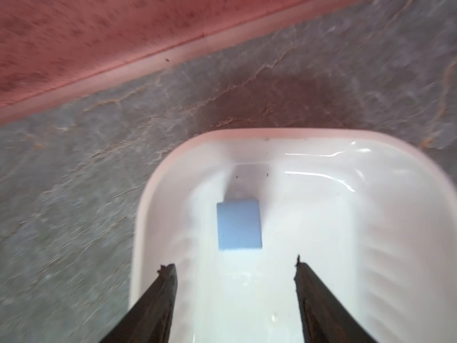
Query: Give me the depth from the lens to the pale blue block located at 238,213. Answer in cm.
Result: About 13.3 cm.
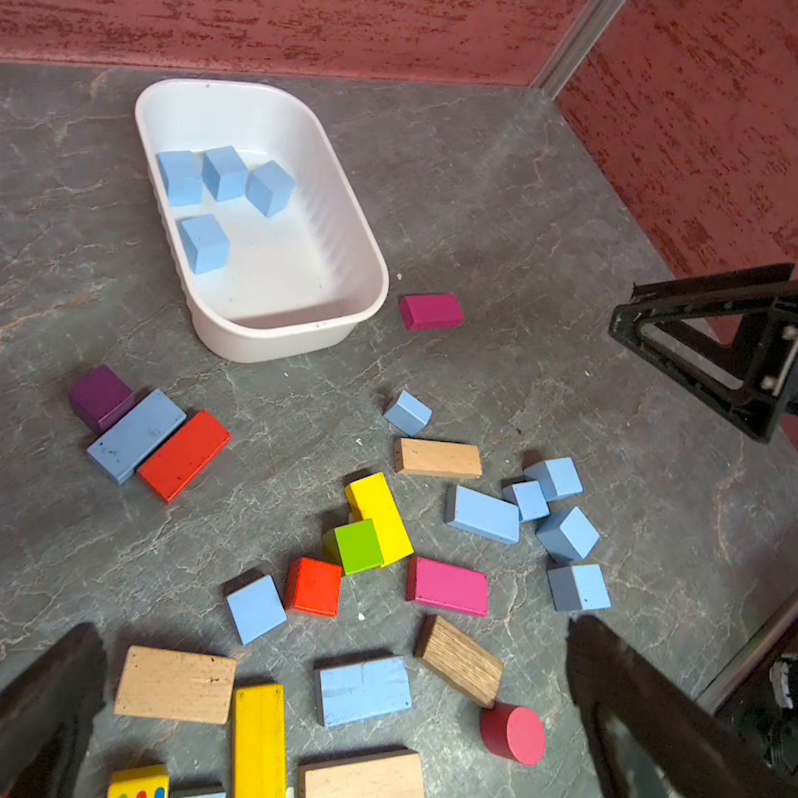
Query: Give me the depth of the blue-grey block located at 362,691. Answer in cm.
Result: About 29.9 cm.
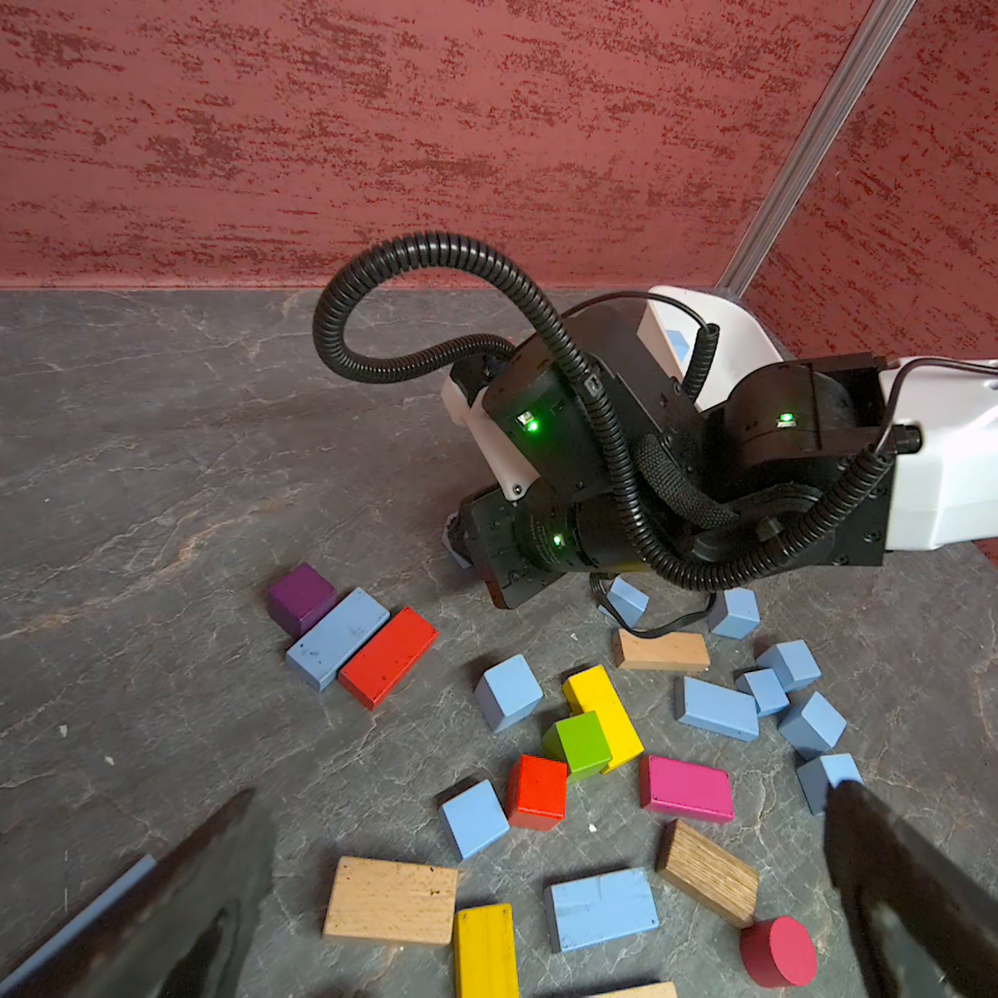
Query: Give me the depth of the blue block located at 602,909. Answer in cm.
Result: About 31.1 cm.
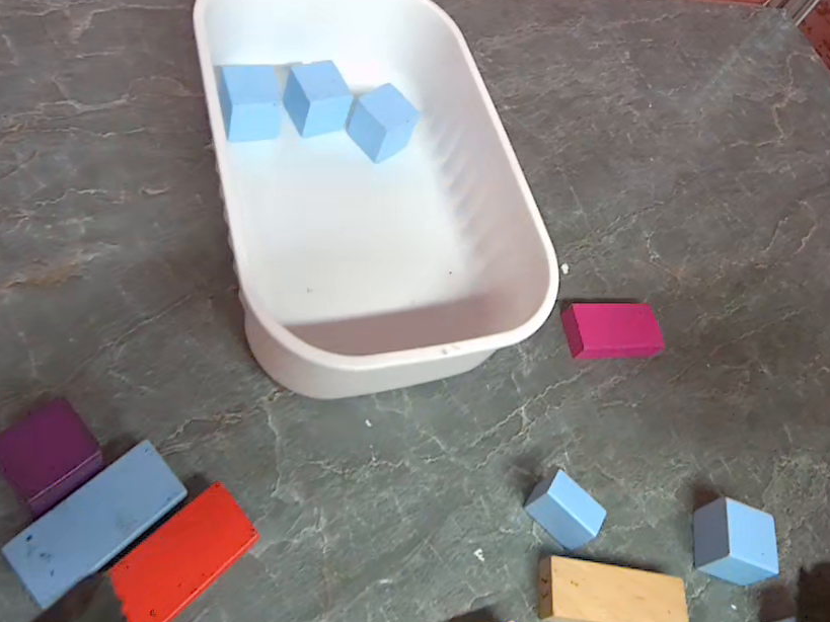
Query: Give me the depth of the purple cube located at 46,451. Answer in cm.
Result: About 26.4 cm.
